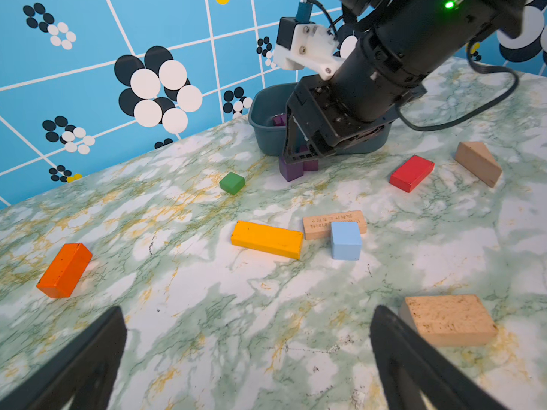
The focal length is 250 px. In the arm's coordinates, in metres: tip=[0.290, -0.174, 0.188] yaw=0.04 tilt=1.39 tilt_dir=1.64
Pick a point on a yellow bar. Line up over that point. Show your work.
Yellow bar: pixel (266, 239)
Going straight down, the gripper lands: below the image
Error right in the image ≈ 0.004 m
Error up in the image ≈ 0.164 m
Image right, in the arm's axes = (cos(yaw), sin(yaw)) = (cos(0.04), sin(0.04)) = (0.999, 0.040)
Image up, in the arm's axes = (-sin(yaw), cos(yaw)) = (-0.040, 0.999)
Move = error right · image right + error up · image up = 0.004 · (0.999, 0.040) + 0.164 · (-0.040, 0.999) = (-0.003, 0.164) m
Target = tip + move = (0.290, -0.174) + (-0.003, 0.164) = (0.287, -0.010) m
Length of the move = √((-0.003)² + 0.164²) = 0.164 m
Lined up already (within 0.02 m)? 0.164 ≥ 0.02, so no
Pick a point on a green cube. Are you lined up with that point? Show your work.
Green cube: pixel (232, 182)
Going straight down, the gripper lands: below the image
Error right in the image ≈ -0.042 m
Error up in the image ≈ 0.275 m
Image right, in the arm's axes = (cos(yaw), sin(yaw)) = (cos(0.04), sin(0.04)) = (0.999, 0.040)
Image up, in the arm's axes = (-sin(yaw), cos(yaw)) = (-0.040, 0.999)
Move = error right · image right + error up · image up = -0.042 · (0.999, 0.040) + 0.275 · (-0.040, 0.999) = (-0.053, 0.273) m
Target = tip + move = (0.290, -0.174) + (-0.053, 0.273) = (0.237, 0.099) m
Length of the move = √((-0.053)² + 0.273²) = 0.278 m
Lined up (within 0.02 m)? 0.278 ≥ 0.02, so no
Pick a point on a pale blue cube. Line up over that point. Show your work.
Pale blue cube: pixel (345, 240)
Going straight down, the gripper lands: below the image
Error right in the image ≈ 0.094 m
Error up in the image ≈ 0.139 m
Image right, in the arm's axes = (cos(yaw), sin(yaw)) = (cos(0.04), sin(0.04)) = (0.999, 0.040)
Image up, in the arm's axes = (-sin(yaw), cos(yaw)) = (-0.040, 0.999)
Move = error right · image right + error up · image up = 0.094 · (0.999, 0.040) + 0.139 · (-0.040, 0.999) = (0.088, 0.143) m
Target = tip + move = (0.290, -0.174) + (0.088, 0.143) = (0.378, -0.031) m
Length of the move = √(0.088² + 0.143²) = 0.168 m
Lined up already (within 0.02 m)? 0.168 ≥ 0.02, so no
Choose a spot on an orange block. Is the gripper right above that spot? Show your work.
Orange block: pixel (64, 270)
Going straight down, the gripper lands: below the image
Error right in the image ≈ -0.258 m
Error up in the image ≈ 0.143 m
Image right, in the arm's axes = (cos(yaw), sin(yaw)) = (cos(0.04), sin(0.04)) = (0.999, 0.040)
Image up, in the arm's axes = (-sin(yaw), cos(yaw)) = (-0.040, 0.999)
Move = error right · image right + error up · image up = -0.258 · (0.999, 0.040) + 0.143 · (-0.040, 0.999) = (-0.263, 0.133) m
Target = tip + move = (0.290, -0.174) + (-0.263, 0.133) = (0.027, -0.041) m
Length of the move = √((-0.263)² + 0.133²) = 0.295 m
Lined up (within 0.02 m)? 0.295 ≥ 0.02, so no
